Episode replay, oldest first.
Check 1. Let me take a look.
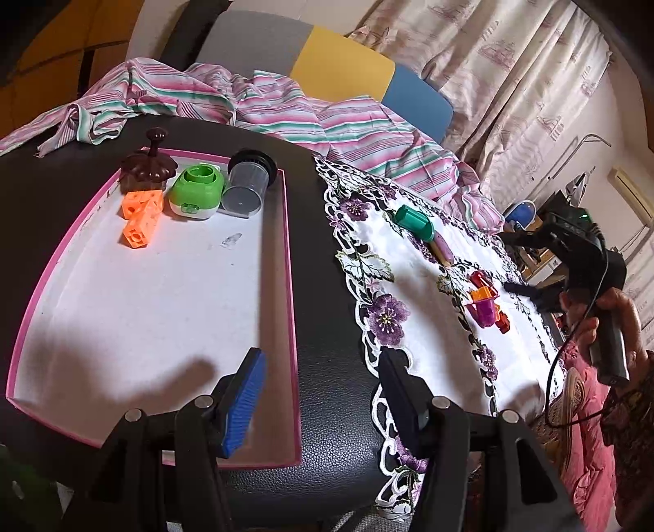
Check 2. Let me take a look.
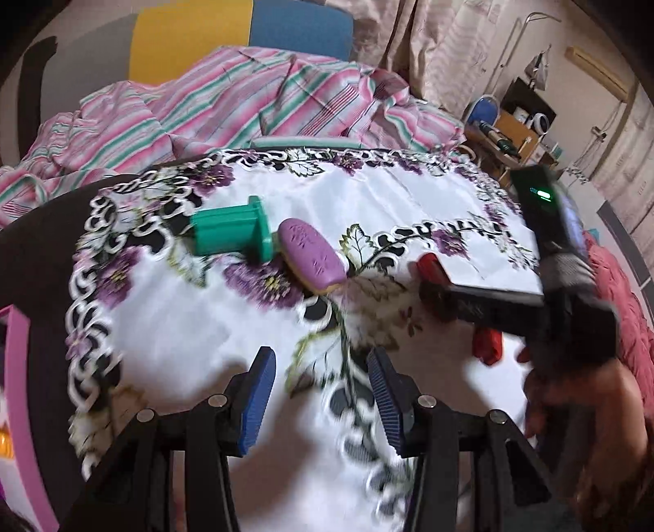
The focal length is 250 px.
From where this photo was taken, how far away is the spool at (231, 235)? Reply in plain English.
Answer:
7.2 inches, roughly.
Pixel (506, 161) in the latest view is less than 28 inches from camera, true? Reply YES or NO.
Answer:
NO
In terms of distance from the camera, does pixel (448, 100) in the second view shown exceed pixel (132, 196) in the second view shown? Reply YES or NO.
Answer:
YES
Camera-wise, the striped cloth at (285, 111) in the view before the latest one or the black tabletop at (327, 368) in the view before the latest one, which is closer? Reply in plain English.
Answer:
The black tabletop sits closer.
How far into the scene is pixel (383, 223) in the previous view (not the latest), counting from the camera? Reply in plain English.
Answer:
14.6 inches, roughly.
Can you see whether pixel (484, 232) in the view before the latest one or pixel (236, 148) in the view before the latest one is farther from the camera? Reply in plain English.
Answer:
Pixel (484, 232) in the view before the latest one, by depth.
